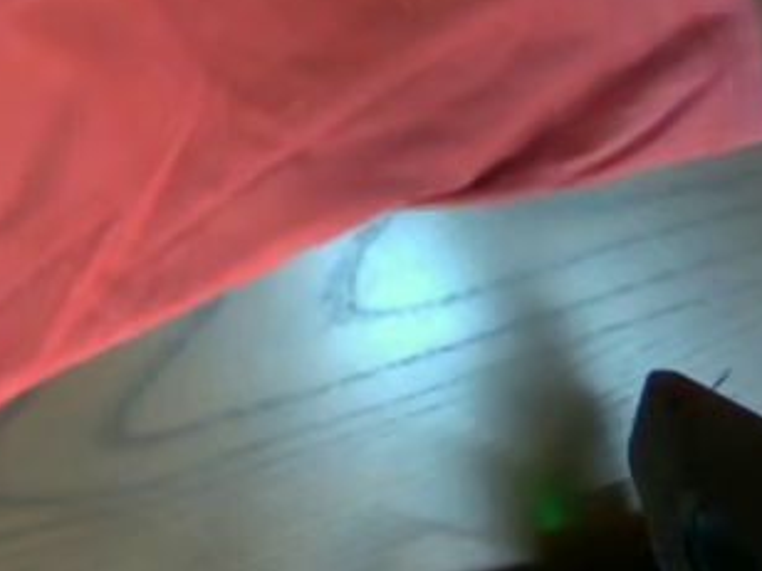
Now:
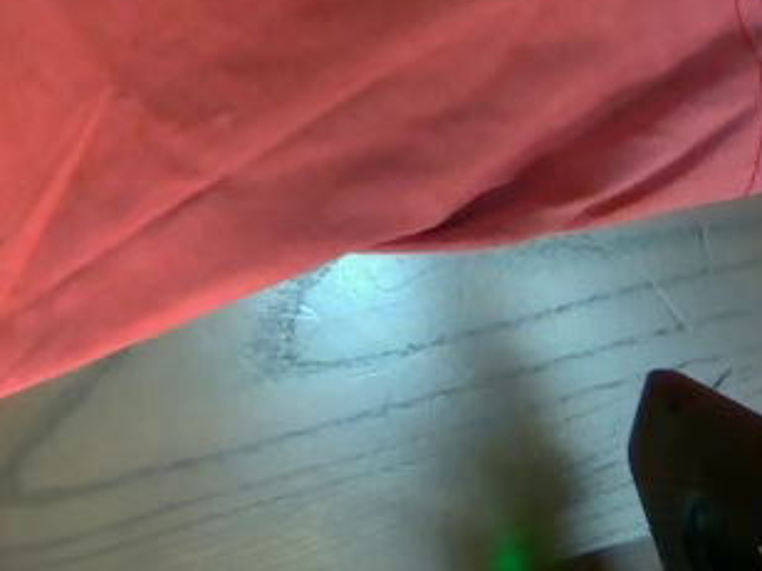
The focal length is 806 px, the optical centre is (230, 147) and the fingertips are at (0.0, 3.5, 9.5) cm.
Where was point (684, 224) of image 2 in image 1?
[667, 181]
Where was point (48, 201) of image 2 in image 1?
[159, 176]
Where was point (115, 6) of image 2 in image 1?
[210, 20]
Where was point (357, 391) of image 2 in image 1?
[408, 336]
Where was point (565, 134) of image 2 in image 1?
[564, 108]
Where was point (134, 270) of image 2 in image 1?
[227, 229]
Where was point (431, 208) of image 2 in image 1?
[462, 170]
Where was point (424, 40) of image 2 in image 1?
[451, 39]
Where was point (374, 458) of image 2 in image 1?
[424, 397]
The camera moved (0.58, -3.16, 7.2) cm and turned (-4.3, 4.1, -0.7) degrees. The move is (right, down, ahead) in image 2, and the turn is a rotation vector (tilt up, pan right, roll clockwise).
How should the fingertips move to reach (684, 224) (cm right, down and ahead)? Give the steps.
Same point in image 1: (667, 181)
Lens distortion: small
With the camera's turn undone = (667, 181) rotated by (4.3, -4.1, 0.7) degrees = (595, 125)
Shift in y = 125 - 224 = -99 px
Pixels from centre = 125 - 147 = -22 px
Depth = (focal length * move down - pixels from centre * move ahead) / shift = (806 * (-3.16) - (-22) * 7.2) / (-99) = (-2546.96 - (-158.4)) / (-99) = -2388.56 / (-99) = 24.1 cm
Right of the camera = (x - centre x) * depth / focal length = (684 - 230) * 24.1 / 806 = 13.6 cm
Down from the camera = (y - centre y) * depth / focal length = (224 - 147) * 24.1 / 806 = 2.3 cm
Offset = (right, down, depth) - fingertips = (13.6, 2.3, 24.1) - (0.0, 3.5, 9.5) = (13.6, -1.2, 14.6) cm
Between the fingers? no
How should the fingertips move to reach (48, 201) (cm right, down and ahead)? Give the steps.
Same point in image 1: (159, 176)
Lens distortion: small
With the camera's turn undone = (159, 176) rotated by (4.3, -4.1, 0.7) degrees = (100, 114)
Shift in y = 114 - 201 = -87 px
Pixels from centre = 114 - 147 = -33 px
Depth = (focal length * move down - pixels from centre * move ahead) / shift = (806 * (-3.16) - (-33) * 7.2) / (-87) = (-2546.96 - (-237.6)) / (-87) = -2309.36 / (-87) = 26.5 cm
Right of the camera = (x - centre x) * depth / focal length = (48 - 230) * 26.5 / 806 = -6.0 cm
Down from the camera = (y - centre y) * depth / focal length = (201 - 147) * 26.5 / 806 = 1.8 cm
Offset = (right, down, depth) - fingertips = (-6.0, 1.8, 26.5) - (0.0, 3.5, 9.5) = (-6.0, -1.7, 17.0) cm
Between the fingers? no
